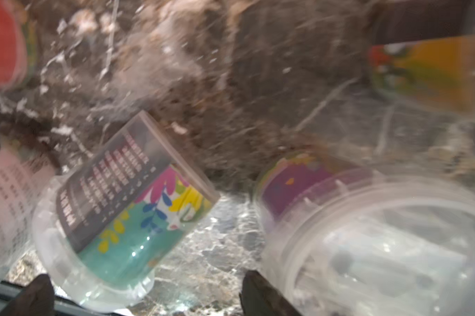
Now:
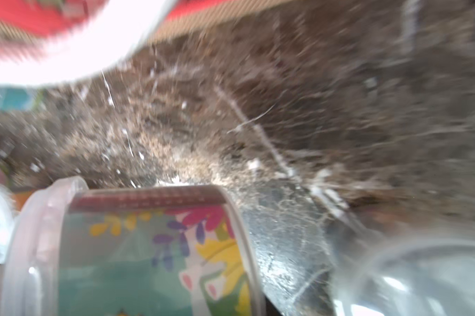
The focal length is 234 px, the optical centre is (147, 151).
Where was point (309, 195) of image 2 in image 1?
out of view
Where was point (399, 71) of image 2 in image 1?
out of view
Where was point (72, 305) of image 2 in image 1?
moved
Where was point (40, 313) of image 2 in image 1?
moved
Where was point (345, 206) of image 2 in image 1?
out of view
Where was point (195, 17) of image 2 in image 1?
out of view
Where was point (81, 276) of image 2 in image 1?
moved
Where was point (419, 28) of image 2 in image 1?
out of view
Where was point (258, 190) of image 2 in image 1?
out of view
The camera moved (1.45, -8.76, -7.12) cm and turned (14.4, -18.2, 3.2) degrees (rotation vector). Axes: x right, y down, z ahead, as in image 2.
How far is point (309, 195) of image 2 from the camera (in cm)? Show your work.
Match in image 1: out of view, so can't triangulate
Estimated depth ≈ 15.7 cm
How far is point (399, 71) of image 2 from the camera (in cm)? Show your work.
Match in image 1: out of view, so can't triangulate
Estimated depth ≈ 13.4 cm
